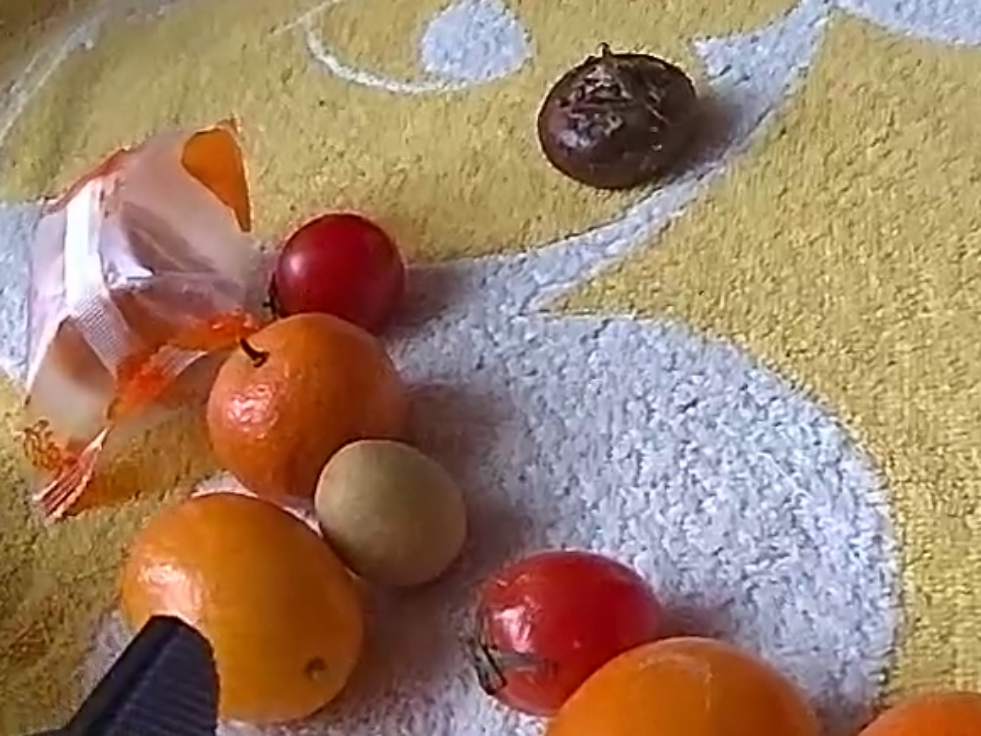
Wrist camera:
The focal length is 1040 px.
From the image, the width of the dark wrinkled fruit at (613, 115) is estimated at 4 centimetres.
The actual distance between the red tomato at (555, 613) and the dark wrinkled fruit at (613, 115) is close to 14 centimetres.
Relative to the camera, the red tomato at (555, 613) sits at a depth of 15 centimetres.
